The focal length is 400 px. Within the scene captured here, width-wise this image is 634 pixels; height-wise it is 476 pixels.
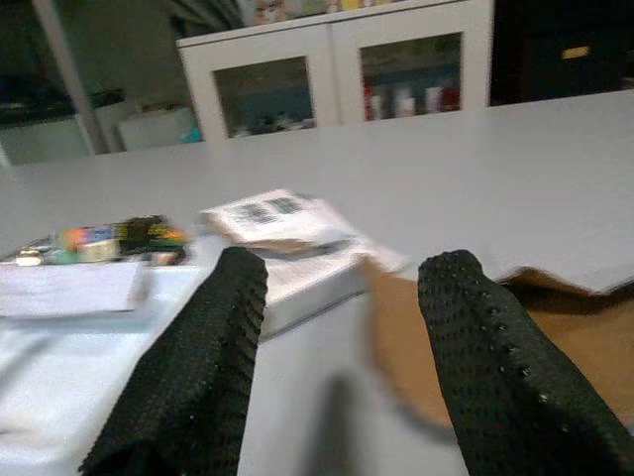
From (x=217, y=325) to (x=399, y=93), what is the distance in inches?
39.90

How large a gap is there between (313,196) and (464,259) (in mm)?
262

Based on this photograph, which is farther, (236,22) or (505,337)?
(236,22)

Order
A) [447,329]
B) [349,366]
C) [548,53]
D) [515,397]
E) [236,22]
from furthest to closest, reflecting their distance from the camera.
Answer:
[236,22]
[548,53]
[349,366]
[447,329]
[515,397]

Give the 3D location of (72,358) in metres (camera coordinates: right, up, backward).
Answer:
(-0.119, -0.061, -0.194)

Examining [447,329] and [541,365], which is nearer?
[541,365]

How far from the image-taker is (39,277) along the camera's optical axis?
20.5 cm

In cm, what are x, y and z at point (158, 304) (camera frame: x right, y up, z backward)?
(-7.7, -3.4, -19.5)

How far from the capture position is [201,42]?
907mm

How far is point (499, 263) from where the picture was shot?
21.2cm

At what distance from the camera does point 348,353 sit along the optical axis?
172mm

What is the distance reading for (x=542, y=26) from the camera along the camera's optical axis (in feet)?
2.889

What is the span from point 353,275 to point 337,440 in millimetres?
87

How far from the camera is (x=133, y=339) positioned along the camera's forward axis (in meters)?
0.200

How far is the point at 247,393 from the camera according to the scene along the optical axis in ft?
0.254

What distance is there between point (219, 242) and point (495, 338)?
0.721ft

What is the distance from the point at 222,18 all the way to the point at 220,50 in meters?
0.316

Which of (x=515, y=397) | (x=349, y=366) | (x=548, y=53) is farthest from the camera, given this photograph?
(x=548, y=53)

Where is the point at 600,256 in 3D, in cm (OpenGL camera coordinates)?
(14.6, -1.1, -20.1)

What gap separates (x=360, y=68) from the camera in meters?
0.914

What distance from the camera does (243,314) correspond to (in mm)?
77

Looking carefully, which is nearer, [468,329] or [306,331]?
[468,329]

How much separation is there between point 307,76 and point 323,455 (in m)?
0.917
